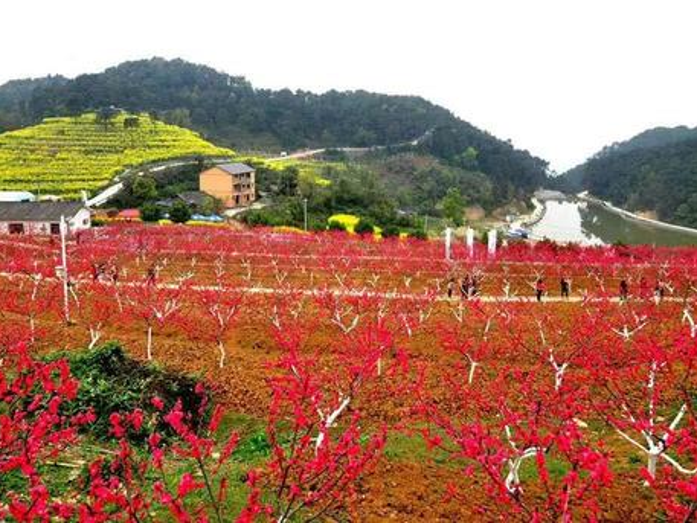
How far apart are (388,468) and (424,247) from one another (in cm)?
2585

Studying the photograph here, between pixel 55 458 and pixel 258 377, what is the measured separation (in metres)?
5.82

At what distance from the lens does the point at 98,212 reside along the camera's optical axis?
5475 cm

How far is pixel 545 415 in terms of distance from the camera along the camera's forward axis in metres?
11.7

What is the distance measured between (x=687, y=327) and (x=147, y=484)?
16.9 metres

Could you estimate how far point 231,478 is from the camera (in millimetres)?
10298

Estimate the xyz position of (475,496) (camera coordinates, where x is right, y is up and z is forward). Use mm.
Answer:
(1935, -3594, 9634)

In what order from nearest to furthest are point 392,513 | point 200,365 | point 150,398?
point 392,513
point 150,398
point 200,365

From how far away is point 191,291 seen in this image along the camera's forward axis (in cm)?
2237

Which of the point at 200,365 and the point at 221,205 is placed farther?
the point at 221,205

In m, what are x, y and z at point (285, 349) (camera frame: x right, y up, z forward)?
(-1.85, -2.61, 18.52)

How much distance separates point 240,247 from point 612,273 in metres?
19.6

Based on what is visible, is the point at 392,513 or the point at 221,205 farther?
the point at 221,205

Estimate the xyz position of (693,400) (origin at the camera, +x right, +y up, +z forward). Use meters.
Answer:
(7.44, -3.00, 13.67)

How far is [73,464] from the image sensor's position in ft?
35.8

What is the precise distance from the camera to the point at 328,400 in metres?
13.2

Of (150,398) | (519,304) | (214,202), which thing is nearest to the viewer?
(150,398)

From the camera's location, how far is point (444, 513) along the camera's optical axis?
914 cm

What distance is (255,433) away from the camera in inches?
517

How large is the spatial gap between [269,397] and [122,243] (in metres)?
23.7

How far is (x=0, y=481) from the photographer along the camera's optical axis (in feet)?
30.9

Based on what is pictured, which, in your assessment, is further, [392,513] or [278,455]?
[392,513]

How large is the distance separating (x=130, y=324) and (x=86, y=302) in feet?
8.70
